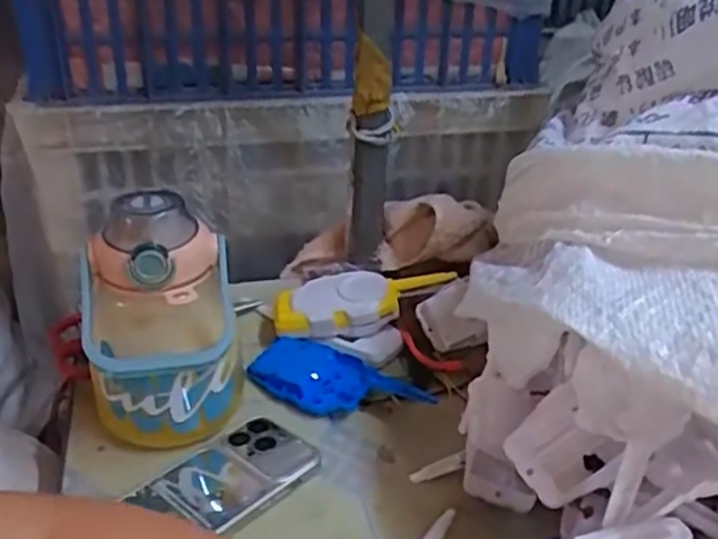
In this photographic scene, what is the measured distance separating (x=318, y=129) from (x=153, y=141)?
18.3 cm

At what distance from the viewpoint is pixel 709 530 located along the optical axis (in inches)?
16.83

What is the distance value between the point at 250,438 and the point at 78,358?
0.184 meters

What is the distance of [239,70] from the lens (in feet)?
2.758

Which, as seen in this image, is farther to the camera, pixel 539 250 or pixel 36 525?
pixel 539 250

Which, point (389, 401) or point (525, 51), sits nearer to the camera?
point (389, 401)

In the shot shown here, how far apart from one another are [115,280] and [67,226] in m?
0.383

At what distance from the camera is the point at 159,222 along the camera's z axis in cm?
49.9

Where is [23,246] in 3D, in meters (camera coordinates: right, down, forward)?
(-0.409, -0.028, 0.907)

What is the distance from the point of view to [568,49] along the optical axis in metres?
1.015

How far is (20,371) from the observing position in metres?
0.939

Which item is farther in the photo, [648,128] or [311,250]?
[311,250]

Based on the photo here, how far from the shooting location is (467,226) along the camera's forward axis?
0.688m

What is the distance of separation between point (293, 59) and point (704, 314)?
24.28 inches

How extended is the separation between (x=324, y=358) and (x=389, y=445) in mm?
102

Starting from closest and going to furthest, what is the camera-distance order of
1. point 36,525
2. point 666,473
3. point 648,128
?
point 36,525 < point 666,473 < point 648,128

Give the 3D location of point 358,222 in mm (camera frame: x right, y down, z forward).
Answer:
(-1, -47, 752)

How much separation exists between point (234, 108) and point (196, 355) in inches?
15.84

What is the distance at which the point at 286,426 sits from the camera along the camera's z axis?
577mm

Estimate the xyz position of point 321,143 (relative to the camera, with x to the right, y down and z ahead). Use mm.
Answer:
(-43, -143, 848)

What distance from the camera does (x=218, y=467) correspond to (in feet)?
1.857

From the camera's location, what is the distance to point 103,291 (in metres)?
0.529

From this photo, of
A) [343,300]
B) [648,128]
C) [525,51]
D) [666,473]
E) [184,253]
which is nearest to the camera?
[666,473]
